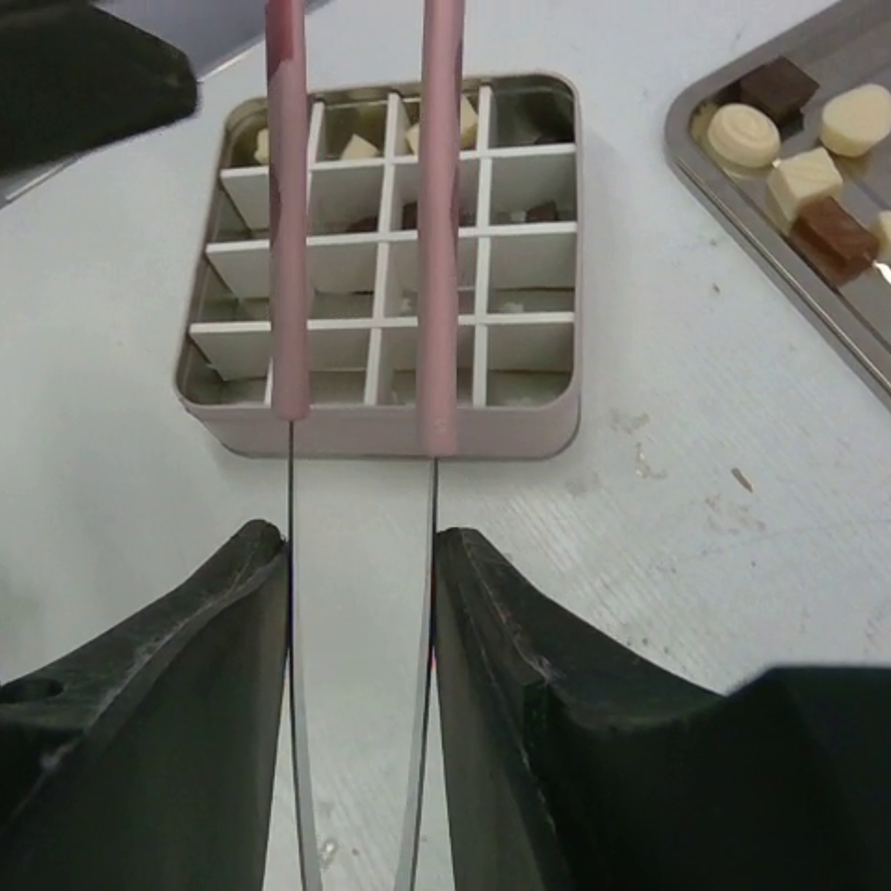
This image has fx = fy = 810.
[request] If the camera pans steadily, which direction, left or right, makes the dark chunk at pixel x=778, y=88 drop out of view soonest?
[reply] left
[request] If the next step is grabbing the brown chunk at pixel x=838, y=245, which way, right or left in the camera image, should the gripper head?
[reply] right
